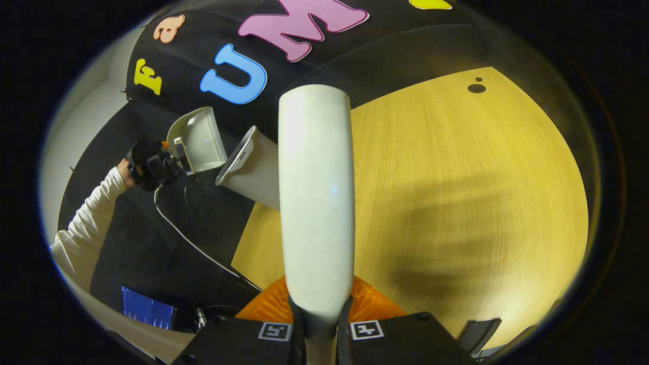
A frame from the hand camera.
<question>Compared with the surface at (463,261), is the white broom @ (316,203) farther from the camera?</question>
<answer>no</answer>
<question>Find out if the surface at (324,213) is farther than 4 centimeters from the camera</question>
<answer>yes</answer>
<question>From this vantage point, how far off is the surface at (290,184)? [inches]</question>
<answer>about 3.4 inches</answer>
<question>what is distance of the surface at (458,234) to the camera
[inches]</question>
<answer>about 9.6 inches</answer>
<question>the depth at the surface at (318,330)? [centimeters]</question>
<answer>about 8.0 centimeters</answer>
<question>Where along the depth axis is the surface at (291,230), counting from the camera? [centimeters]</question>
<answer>about 8.6 centimeters</answer>
